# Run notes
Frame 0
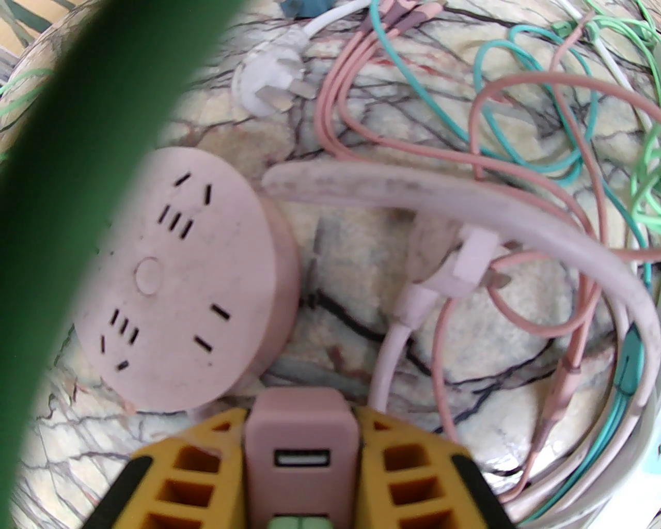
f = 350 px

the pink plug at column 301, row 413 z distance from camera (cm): 7
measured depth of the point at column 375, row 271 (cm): 12
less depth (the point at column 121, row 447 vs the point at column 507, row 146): point at column 507, row 146
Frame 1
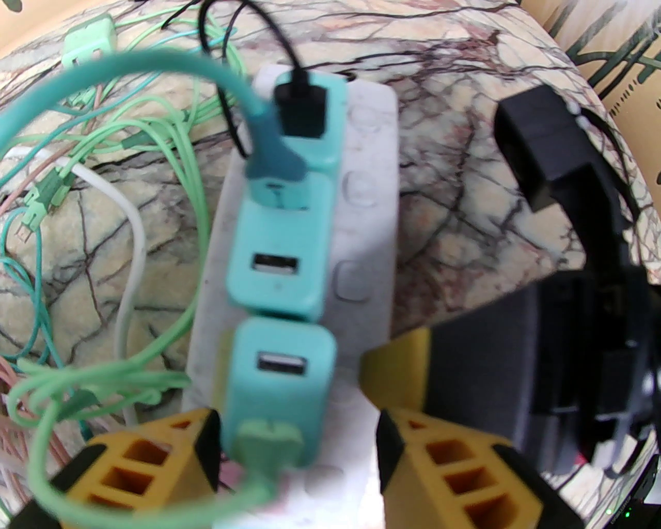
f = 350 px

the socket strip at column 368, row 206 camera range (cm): 15
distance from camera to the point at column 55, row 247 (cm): 15
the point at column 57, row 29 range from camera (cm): 21
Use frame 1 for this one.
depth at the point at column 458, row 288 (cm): 17
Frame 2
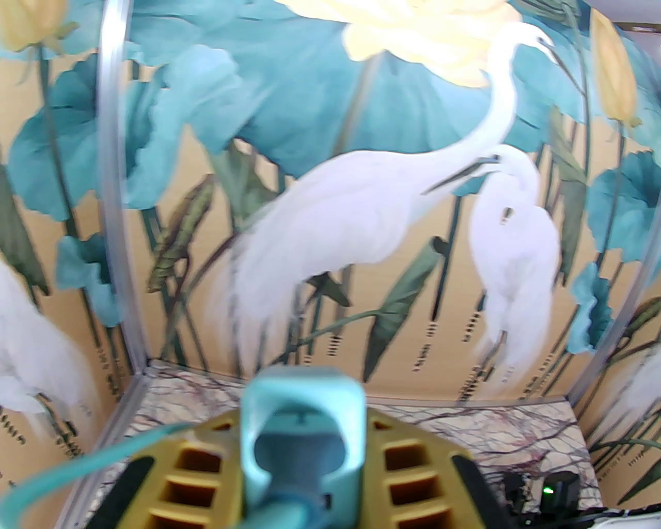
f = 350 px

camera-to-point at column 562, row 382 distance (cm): 69
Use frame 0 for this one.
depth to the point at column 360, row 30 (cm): 14
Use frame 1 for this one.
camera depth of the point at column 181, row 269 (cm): 16
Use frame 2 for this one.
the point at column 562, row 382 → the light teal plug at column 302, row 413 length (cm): 101
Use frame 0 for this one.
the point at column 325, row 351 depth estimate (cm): 13
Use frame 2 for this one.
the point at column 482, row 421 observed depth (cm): 65
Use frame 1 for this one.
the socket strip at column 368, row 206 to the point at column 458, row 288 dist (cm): 7
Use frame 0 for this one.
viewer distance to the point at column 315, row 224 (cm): 13
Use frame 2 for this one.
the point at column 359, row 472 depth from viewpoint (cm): 6
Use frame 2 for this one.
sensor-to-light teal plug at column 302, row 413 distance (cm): 7
